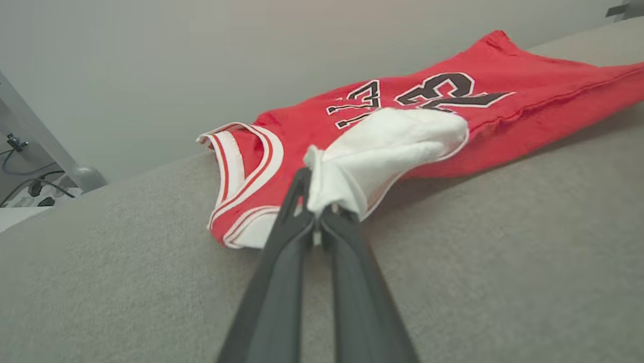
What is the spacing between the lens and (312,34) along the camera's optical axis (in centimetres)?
45.9

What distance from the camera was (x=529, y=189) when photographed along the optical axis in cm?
22.2

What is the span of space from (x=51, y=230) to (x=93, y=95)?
0.834 feet

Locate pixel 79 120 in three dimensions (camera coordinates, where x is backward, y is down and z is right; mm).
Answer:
(-443, -93, -378)

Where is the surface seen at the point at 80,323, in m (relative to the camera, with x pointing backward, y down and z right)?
(-0.195, 0.094, -0.159)

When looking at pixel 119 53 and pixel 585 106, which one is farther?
pixel 119 53

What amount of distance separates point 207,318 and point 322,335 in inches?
2.75

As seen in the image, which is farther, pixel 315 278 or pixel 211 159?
pixel 211 159

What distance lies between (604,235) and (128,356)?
11.60 inches

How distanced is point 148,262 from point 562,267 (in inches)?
10.54

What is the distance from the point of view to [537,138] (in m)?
0.243

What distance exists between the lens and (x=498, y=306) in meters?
0.174

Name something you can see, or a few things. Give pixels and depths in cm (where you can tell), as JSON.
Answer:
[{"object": "garment", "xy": [531, 97], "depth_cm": 24.8}, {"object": "striped neckline", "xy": [242, 173]}]

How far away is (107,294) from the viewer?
207mm

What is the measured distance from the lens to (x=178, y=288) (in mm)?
203

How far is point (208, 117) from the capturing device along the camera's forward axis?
50.3cm

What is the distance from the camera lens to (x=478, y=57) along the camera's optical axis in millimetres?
334

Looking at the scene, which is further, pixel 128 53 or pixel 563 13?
pixel 563 13
